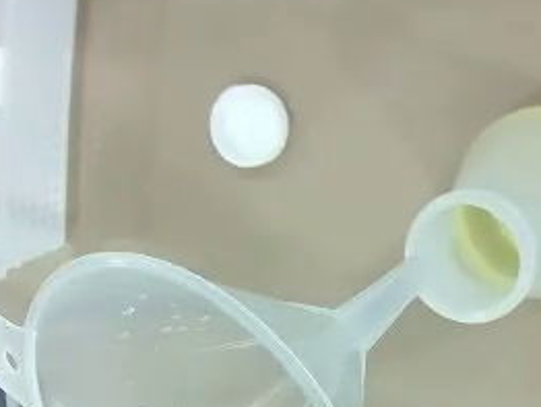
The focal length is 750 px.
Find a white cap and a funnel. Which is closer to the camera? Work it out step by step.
White cap: pixel (250, 122), depth ~ 47.0 cm
Funnel: pixel (178, 391), depth ~ 18.4 cm
Compare the depths: 18.4 < 47.0
Closer: funnel
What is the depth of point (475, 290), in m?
0.266
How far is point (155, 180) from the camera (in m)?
0.527
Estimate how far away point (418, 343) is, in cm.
46.2
